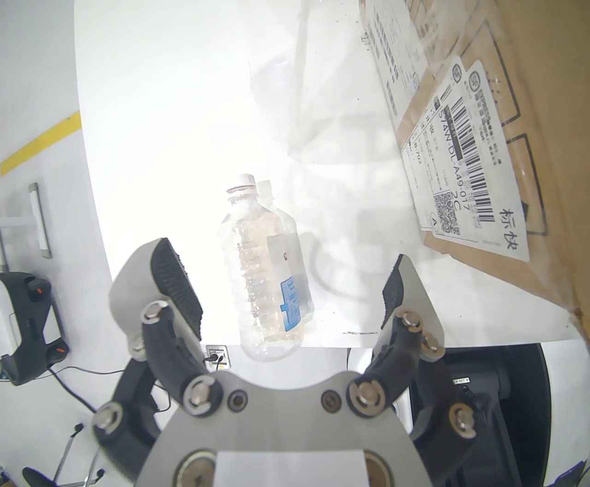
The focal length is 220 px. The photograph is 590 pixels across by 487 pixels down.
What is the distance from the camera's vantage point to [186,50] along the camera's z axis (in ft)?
0.873

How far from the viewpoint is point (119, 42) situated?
0.288 metres

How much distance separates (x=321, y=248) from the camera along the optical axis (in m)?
0.248

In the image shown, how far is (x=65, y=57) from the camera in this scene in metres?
1.142

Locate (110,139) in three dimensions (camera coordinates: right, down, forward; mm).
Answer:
(-261, -158, 310)

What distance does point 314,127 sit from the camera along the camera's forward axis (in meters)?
0.237

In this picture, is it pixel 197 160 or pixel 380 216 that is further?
pixel 197 160

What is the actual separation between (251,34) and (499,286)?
38.4 cm

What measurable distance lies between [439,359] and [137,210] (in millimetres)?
371

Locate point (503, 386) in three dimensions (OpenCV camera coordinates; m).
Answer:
(0.529, 0.340, 0.485)

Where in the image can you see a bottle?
(267,276)

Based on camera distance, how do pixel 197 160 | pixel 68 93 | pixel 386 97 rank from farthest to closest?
1. pixel 68 93
2. pixel 197 160
3. pixel 386 97

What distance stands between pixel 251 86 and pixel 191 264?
9.16 inches

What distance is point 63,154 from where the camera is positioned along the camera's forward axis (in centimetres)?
124.4

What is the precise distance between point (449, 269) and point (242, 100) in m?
0.293

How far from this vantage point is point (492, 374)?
49.9 cm

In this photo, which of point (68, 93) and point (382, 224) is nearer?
point (382, 224)

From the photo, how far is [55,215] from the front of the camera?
130.6 cm
